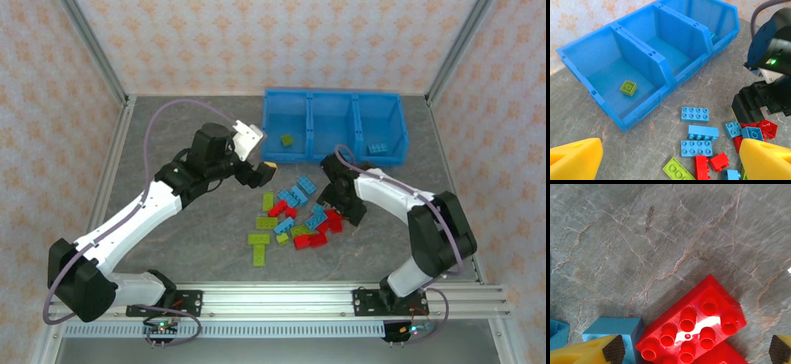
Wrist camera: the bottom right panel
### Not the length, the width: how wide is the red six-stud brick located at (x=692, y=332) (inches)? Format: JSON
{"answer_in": 1.4}

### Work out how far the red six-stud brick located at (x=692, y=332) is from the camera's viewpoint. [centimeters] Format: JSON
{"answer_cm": 10.4}

